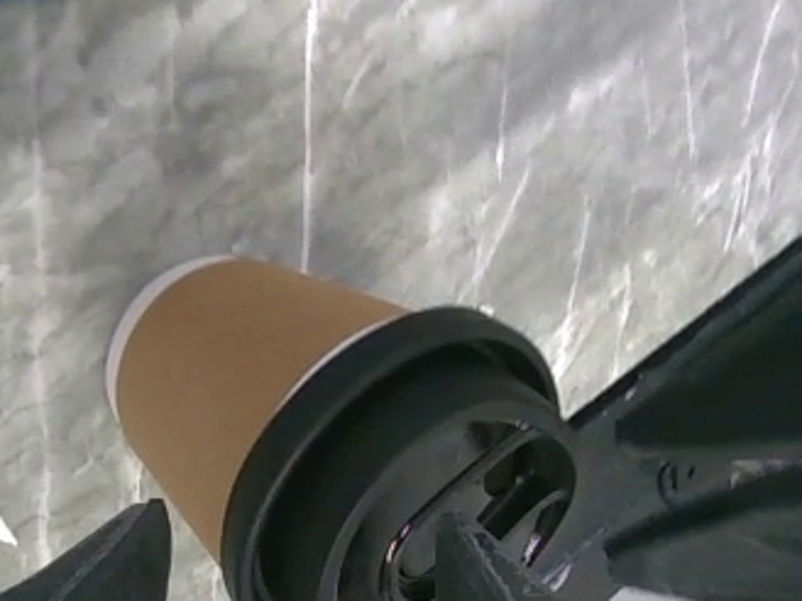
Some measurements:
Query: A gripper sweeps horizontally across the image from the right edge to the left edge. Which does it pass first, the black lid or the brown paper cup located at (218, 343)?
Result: the black lid
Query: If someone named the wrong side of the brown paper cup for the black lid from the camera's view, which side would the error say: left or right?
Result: left
